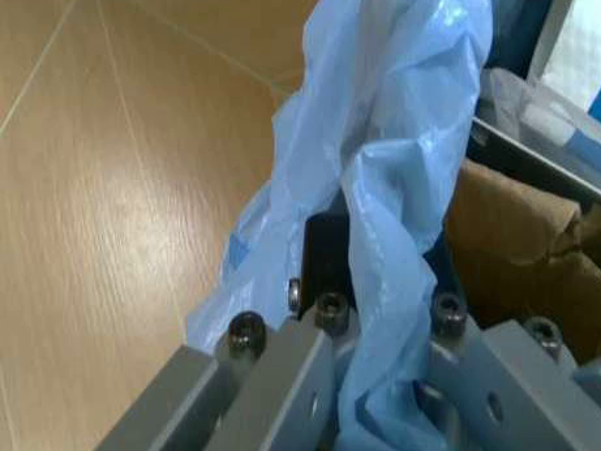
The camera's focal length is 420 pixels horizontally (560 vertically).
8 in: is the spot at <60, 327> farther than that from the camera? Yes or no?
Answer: yes
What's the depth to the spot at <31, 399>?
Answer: 14.5 in
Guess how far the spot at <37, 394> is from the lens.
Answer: 14.5 in
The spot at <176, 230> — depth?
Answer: 16.1 in
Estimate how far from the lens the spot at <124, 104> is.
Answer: 16.6 in
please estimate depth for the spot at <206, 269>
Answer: 16.0 in
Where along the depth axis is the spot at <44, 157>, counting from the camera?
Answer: 15.8 in
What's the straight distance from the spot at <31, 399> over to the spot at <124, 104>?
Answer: 8.2 in
